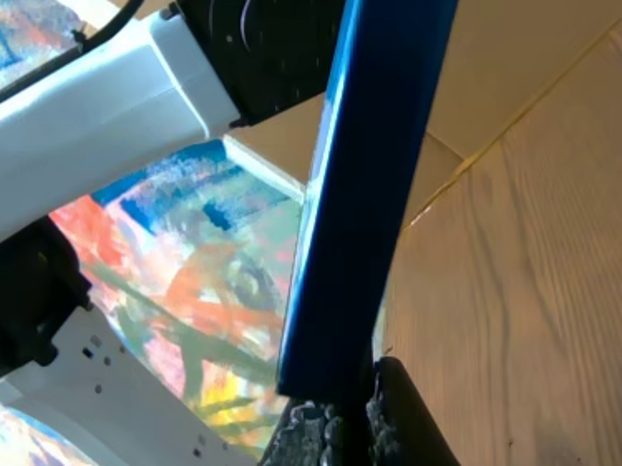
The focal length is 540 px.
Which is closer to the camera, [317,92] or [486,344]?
[317,92]

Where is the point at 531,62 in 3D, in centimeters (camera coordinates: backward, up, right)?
(-70.9, 23.4, 30.2)

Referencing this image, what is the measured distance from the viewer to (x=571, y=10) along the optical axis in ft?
2.176

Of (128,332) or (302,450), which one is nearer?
(302,450)

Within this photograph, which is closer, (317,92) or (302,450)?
(302,450)

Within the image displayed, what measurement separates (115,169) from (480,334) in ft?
1.384

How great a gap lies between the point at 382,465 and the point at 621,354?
1.290 feet

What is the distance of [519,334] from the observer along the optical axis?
496mm

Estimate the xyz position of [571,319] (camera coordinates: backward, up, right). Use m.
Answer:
(-0.447, -0.073, 0.221)

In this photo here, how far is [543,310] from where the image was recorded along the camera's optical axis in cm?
48.5

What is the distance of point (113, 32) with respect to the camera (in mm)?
228

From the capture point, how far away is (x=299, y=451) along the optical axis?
2.62 inches

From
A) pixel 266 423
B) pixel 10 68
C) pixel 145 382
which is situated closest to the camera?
pixel 145 382

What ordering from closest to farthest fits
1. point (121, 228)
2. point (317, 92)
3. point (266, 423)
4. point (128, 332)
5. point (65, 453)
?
point (317, 92) → point (121, 228) → point (128, 332) → point (266, 423) → point (65, 453)

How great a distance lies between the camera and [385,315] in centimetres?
78.7

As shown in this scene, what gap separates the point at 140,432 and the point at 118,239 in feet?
2.470

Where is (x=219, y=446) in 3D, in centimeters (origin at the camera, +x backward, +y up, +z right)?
(-40.2, -15.5, -6.6)

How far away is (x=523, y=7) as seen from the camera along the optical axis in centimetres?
67.4

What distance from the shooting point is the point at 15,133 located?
24.7 centimetres

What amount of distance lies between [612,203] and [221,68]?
1.349 ft

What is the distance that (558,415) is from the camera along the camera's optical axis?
40.5 cm

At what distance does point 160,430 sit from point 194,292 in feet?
2.444

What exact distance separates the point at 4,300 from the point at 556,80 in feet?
2.287
